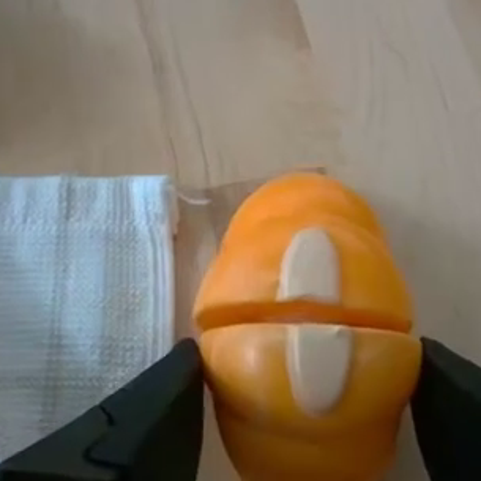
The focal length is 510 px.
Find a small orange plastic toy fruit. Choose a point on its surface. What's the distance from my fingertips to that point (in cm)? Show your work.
Where the fingertips would meet: at (317, 368), depth ≈ 11.0 cm
Small orange plastic toy fruit: at (309, 350), depth ≈ 8.6 cm
Forward = object depth − fingertip depth = 8.6 − 11.0 = -2.4 cm
Right of the fingertips ≈ -0.3 cm
Down from the fingertips ≈ -0.7 cm
Total distance = √(forward² + right² + down²) = √((-2.4)² + (-0.3)² + (-0.7)²) = 2.5 cm
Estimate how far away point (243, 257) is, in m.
0.097
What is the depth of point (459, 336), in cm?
12.4
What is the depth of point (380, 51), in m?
0.145
